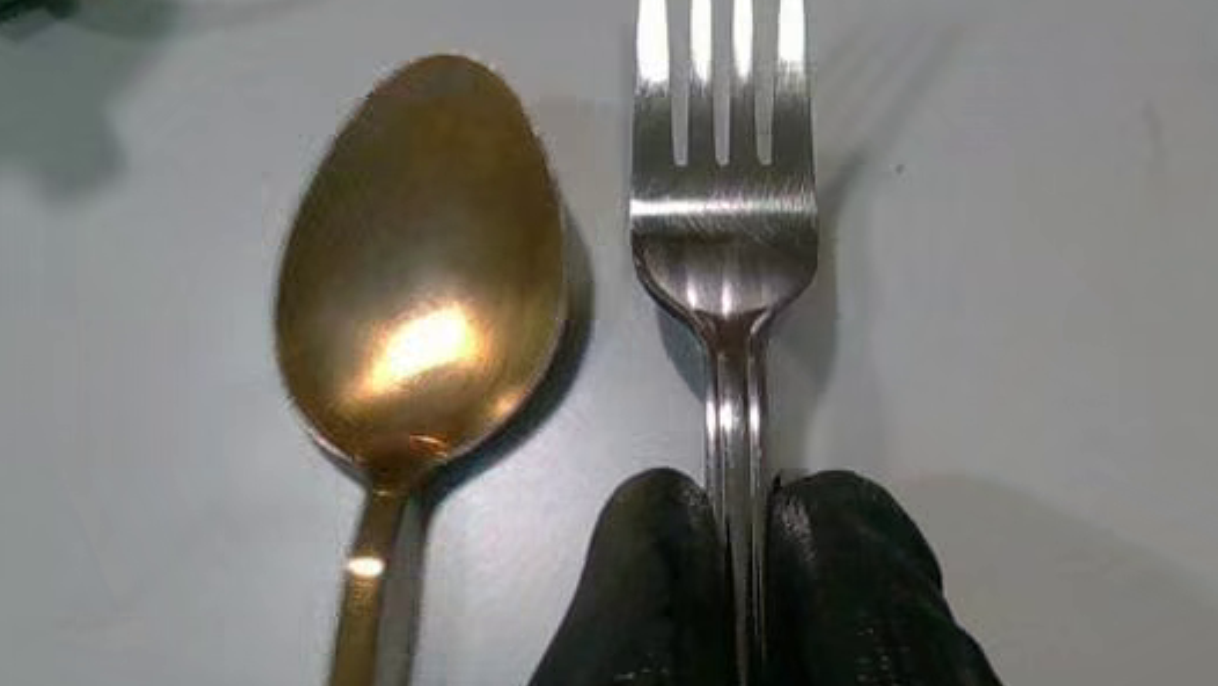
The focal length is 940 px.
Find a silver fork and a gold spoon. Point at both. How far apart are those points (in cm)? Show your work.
Silver fork: pixel (723, 228), depth ≈ 11.9 cm
Gold spoon: pixel (420, 314), depth ≈ 11.9 cm
Gap in the image plane ≈ 4.0 cm
Depth gap = 11.9 − 11.9 = 0.0 cm
Total distance = √(gap in the image plane² + depth gap²) = √(4.0² + 0.0²) = 4.0 cm
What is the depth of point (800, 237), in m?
0.12
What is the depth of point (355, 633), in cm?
10.7
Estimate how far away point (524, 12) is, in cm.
15.9
